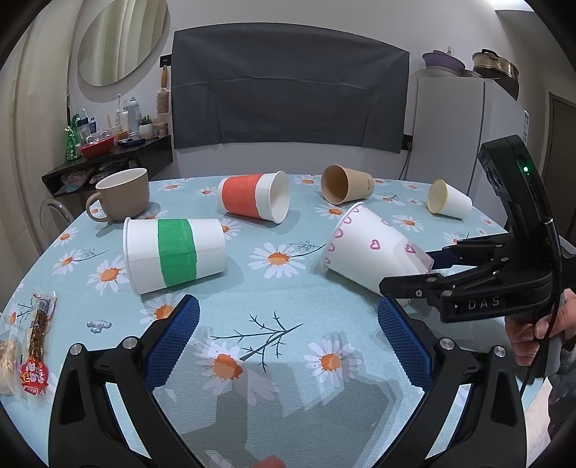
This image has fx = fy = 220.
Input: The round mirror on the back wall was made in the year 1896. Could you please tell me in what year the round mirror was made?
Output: In 1896.
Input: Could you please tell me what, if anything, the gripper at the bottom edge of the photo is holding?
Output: The two black fingers at the bottom edge appear to be open and empty.
Input: Give me the range from the camera to the spot at (281, 360). Give it in centimeters. No need to be exact.
Output: 14 cm
Input: distance camera the spot at (216, 329)
Give it in centimeters. No need to be exact.
Output: 16 cm
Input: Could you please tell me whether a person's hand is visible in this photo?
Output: Yes, on the right.
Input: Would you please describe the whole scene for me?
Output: Several cups, some lying on their sides, are spread over a table with a patterned cloth. Black gripper fingers reach in from the bottom, and a hand on the right holds another black device. Behind the table are a large dark panel, a round mirror and some pots on top of a pale cabinet.
